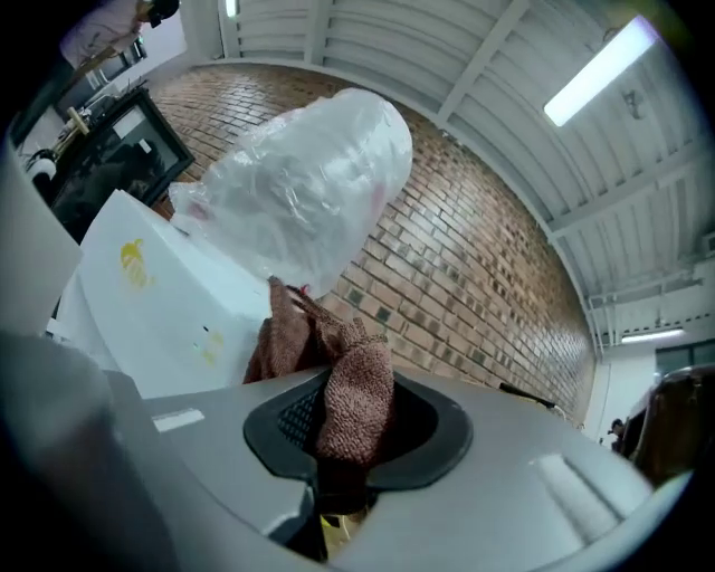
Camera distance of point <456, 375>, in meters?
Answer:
about 0.566 m
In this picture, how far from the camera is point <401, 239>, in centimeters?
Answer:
about 63.3 cm
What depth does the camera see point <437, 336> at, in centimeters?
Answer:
about 58.0 cm
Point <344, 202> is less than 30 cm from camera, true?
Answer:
yes
